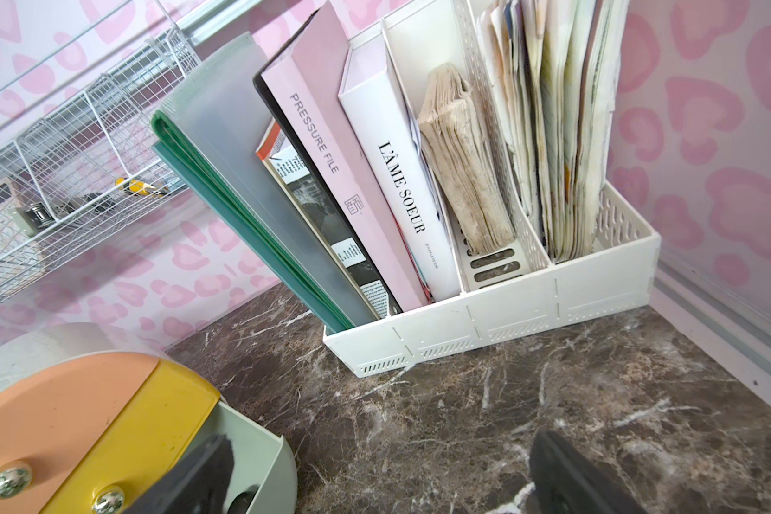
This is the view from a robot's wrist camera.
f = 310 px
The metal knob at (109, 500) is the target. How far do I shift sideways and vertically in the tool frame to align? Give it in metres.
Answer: left by 0.237 m, then down by 0.201 m
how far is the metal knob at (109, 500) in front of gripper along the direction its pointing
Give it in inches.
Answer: 3.9 in
